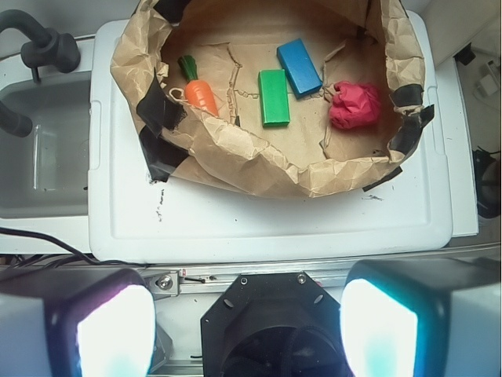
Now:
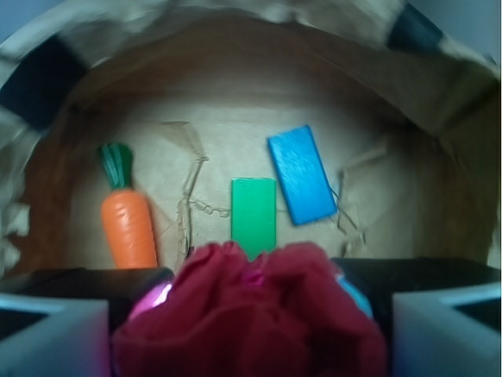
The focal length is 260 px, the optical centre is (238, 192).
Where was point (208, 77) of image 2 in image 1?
[239, 17]
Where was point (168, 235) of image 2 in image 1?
[223, 109]
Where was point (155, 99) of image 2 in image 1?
[207, 33]
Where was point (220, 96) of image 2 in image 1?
[246, 29]
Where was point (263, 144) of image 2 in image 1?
[274, 55]
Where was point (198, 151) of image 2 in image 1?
[236, 60]
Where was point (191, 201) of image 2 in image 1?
[235, 89]
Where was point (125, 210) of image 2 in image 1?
[199, 88]
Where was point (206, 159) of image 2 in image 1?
[241, 66]
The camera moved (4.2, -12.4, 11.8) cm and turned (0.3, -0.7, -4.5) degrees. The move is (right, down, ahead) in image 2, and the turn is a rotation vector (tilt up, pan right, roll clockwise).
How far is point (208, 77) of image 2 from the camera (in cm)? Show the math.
Match in image 1: (239, 17)
Lens distortion: too large to triangulate
Depth by eye ≈ 18.0 cm
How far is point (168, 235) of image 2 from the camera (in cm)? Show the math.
Match in image 1: (223, 109)
Lens distortion: small
Corrected for the turn = (223, 109) rotated by (-0.3, 0.7, 4.5) degrees = (233, 110)
Parallax in y = 110 − 235 = -125 px
Pixels from centre = 110 − 192 = -82 px
Depth = (focal length × move down − pixels from centre × move ahead) ÷ parallax = (260 × (-12.4) − (-82) × 11.8) ÷ (-125) = (-3224 − (-967.6)) ÷ (-125) = -2256.4 ÷ (-125) = 18.1 cm
